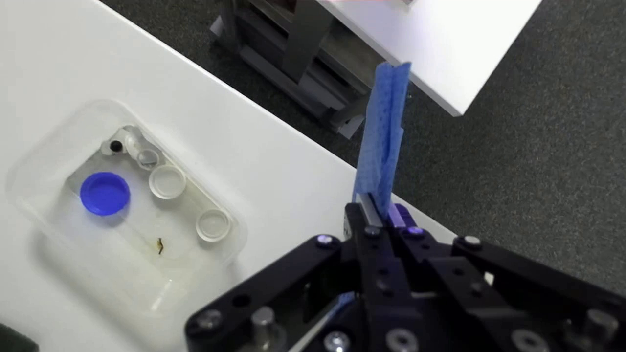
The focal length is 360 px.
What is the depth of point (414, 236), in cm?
12.7
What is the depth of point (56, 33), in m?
0.32
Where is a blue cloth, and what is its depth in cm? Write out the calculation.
Position in the image: (383, 131)
Edge pixels: (372, 195), (393, 67)
Apparent size = √((393 - 372)² + (195 - 67)²) = 130 px
True size ≈ 5.8 cm
Distance from the camera = focal length × true size / apparent size = 360 × 5.8 / 130 = 16.1 cm
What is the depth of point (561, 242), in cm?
143.1
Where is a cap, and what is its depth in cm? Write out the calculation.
Position in the image: (105, 192)
Edge pixels: (104, 172), (104, 215)
Apparent size = 215 - 172 = 43 px
True size ≈ 4.0 cm
Distance from the camera = focal length × true size / apparent size = 360 × 4.0 / 43 = 33.5 cm
